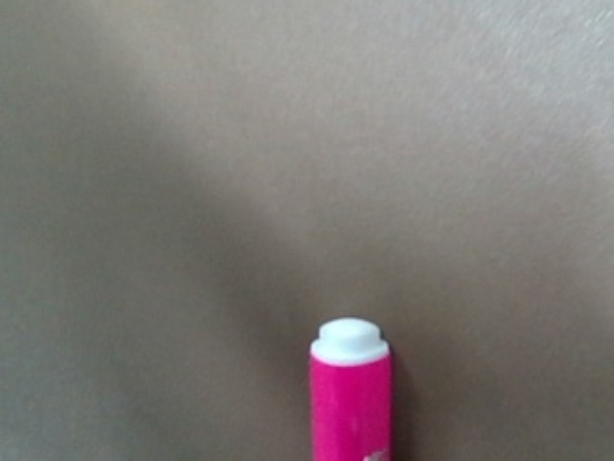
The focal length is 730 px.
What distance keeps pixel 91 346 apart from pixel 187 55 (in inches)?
2.52

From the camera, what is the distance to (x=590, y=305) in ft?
0.437

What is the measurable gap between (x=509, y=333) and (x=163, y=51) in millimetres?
86

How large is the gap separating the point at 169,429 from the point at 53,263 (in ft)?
0.139

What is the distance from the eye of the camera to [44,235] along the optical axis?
160 millimetres

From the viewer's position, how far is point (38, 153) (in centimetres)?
15.7

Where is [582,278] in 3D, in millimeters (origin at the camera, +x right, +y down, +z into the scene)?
(52, 9, 133)

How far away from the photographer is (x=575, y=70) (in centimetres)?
12.9

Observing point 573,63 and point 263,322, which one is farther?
point 263,322

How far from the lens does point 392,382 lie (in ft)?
0.473

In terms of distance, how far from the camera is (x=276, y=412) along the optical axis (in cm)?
15.2

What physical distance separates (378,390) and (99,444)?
68 mm

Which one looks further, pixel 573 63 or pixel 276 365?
pixel 276 365

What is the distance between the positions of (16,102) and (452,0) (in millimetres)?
89

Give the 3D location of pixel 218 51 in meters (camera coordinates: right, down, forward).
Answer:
(-0.016, -0.034, 0.145)

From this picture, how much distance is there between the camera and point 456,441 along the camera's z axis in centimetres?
14.3

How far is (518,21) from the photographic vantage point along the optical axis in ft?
0.428

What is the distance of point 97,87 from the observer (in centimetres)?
15.2

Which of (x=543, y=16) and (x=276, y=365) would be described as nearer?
(x=543, y=16)

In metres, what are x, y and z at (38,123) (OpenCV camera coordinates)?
(-0.053, -0.021, 0.156)

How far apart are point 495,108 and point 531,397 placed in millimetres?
56
